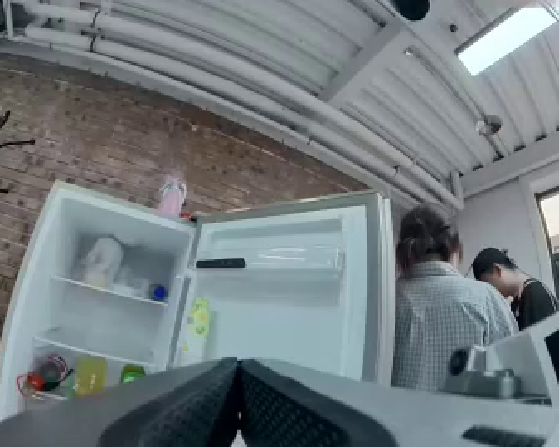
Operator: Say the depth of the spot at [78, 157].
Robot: ~109.9cm.
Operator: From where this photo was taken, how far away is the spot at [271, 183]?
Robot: ~173.6cm.
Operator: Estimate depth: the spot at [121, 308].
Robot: ~90.5cm.
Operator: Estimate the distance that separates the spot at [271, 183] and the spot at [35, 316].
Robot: ~150.0cm.
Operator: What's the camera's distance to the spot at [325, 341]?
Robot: ~41.4cm.
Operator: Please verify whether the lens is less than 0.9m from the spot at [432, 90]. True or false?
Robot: False.
